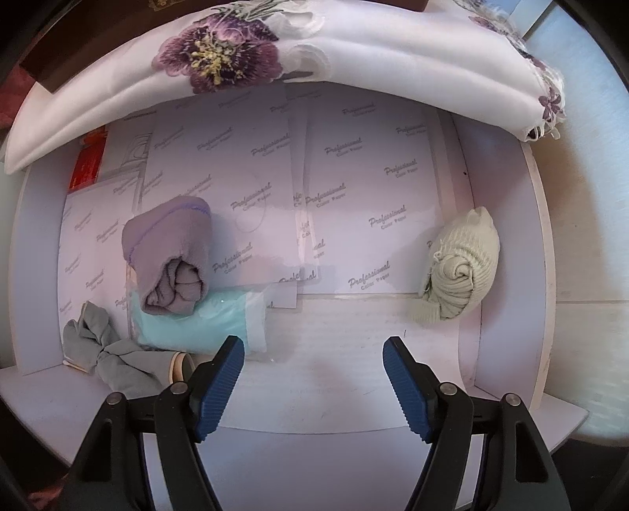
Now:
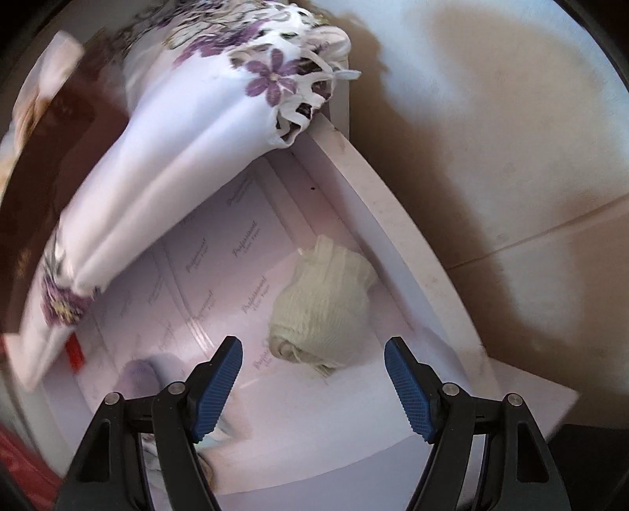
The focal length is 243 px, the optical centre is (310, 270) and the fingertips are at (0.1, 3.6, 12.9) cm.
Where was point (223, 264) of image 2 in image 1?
[370, 171]
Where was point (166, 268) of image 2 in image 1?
[301, 134]
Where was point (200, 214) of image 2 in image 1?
[367, 117]
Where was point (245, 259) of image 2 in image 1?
[394, 182]
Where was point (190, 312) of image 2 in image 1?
[306, 190]
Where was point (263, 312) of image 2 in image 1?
[395, 238]
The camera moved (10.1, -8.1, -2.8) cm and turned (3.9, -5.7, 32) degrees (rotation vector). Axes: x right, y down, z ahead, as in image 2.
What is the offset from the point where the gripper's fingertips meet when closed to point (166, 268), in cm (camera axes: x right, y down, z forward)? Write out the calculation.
Match in image 1: (301, 134)
Lens distortion: too large to triangulate
Estimated depth ~ 21.1 cm
Right of the camera ~ -14.3 cm
Down from the camera ~ -0.2 cm
Offset = (right, down, depth) - fingertips = (-14.3, -0.2, 21.1) - (0.1, 3.6, 12.9) = (-14.4, -3.8, 8.2) cm
If I closed now, would that point be between the fingertips? no
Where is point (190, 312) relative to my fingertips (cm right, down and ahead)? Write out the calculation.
Match in image 1: (306, 190)
Lens distortion: too large to triangulate
Estimated depth ~ 20.0 cm
Right of the camera ~ -11.0 cm
Down from the camera ~ 3.8 cm
Offset = (right, down, depth) - fingertips = (-11.0, 3.8, 20.0) - (0.1, 3.6, 12.9) = (-11.1, 0.2, 7.1) cm
If I closed now, would that point be between the fingertips? no
